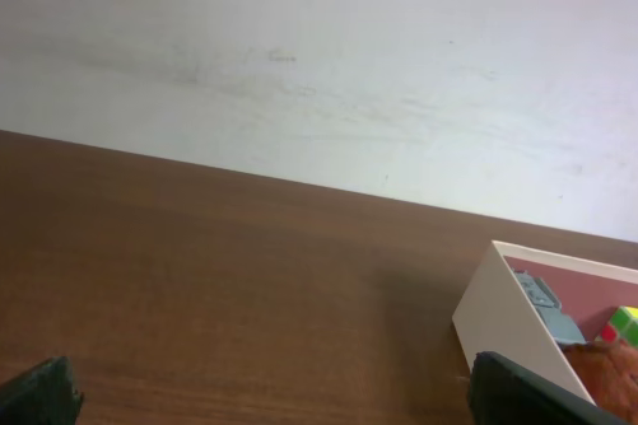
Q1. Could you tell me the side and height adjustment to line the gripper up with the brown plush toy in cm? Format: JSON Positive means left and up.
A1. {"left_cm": -21.7, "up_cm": -12.6}

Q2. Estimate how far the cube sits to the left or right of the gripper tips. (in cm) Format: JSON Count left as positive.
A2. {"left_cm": -30.7}

